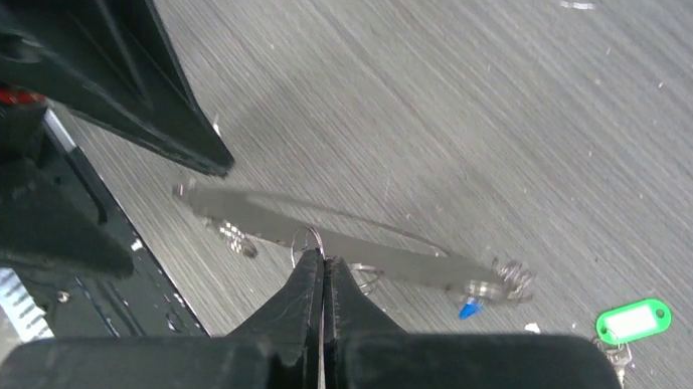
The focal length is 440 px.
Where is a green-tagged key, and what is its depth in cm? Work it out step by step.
Position in the image: (635, 322)
Opposite edges: (598, 332), (670, 310)
Size in pixels = sqrt((670 - 598)^2 + (332 - 310)^2) = 75 px
Real size ≈ 5.0 cm
Depth = focal length * real size / size in pixels = 440 * 5.0 / 75 = 29.3 cm
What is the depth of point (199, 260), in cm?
33.9
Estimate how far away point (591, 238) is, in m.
0.305
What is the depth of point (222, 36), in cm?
35.8
